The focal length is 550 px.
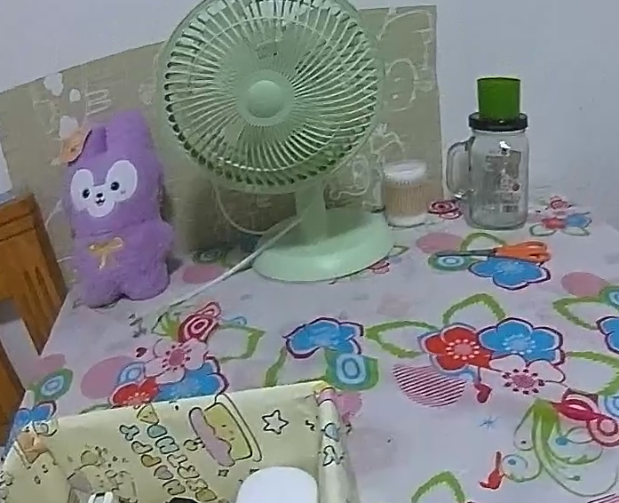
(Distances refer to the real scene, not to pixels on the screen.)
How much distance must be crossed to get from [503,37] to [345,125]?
348mm

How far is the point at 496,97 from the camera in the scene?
1.950 feet

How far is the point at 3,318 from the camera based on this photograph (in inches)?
28.34

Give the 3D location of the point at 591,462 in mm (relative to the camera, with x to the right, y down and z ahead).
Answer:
(180, 135, 300)

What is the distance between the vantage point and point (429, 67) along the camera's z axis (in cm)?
70.6

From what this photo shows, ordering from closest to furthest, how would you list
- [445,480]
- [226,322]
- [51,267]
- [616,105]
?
[445,480] → [226,322] → [51,267] → [616,105]

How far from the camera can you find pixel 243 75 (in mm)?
479

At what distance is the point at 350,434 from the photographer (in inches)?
14.71

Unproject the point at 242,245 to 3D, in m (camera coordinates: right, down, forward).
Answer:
(-0.090, -0.009, 0.728)

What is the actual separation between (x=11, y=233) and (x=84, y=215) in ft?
0.430

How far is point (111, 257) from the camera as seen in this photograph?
2.029 feet

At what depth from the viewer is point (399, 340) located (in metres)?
0.469

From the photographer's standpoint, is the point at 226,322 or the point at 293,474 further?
the point at 226,322

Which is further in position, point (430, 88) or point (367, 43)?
point (430, 88)

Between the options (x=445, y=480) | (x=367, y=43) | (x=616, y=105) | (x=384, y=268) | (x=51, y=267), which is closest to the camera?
(x=445, y=480)

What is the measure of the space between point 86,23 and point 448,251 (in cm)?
53.9

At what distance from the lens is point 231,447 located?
289 millimetres

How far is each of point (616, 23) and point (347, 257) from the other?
22.13 inches

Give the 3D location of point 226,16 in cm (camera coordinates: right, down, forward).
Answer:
(-8.4, -21.5, 46.6)

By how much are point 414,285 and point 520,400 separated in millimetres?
207

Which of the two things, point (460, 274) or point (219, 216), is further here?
point (219, 216)

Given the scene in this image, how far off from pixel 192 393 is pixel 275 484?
0.196 meters

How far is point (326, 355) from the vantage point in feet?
1.505
